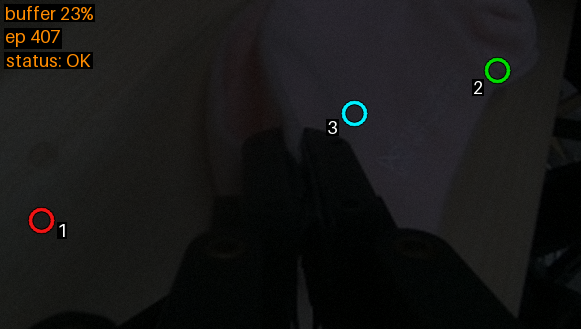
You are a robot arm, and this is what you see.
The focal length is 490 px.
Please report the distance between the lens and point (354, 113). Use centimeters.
14.4 centimeters, roughly.

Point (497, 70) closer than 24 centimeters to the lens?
yes

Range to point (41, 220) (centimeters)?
About 10.0 centimeters.

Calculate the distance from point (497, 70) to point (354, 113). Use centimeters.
About 7.7 centimeters apart.

